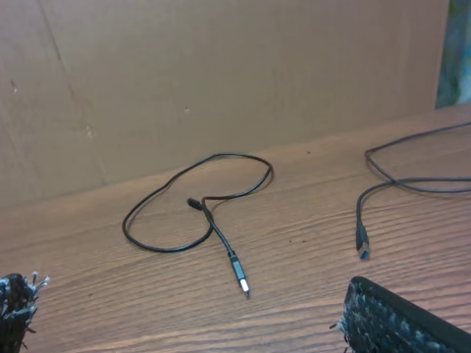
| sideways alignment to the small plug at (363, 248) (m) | right: 0.180 |
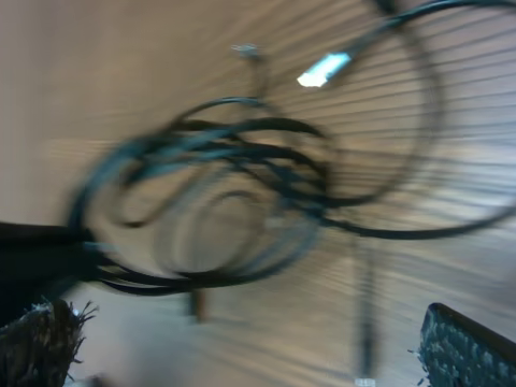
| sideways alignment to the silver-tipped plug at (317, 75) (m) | right: 0.048 |
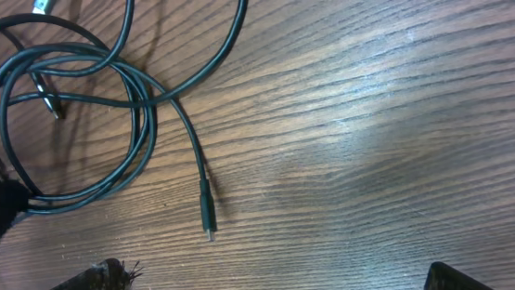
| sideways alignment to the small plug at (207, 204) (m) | left: 0.051 |
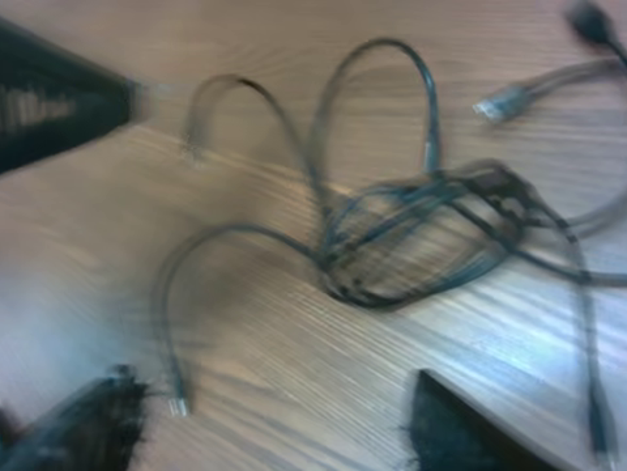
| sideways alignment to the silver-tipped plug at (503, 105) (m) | right: 0.154 |
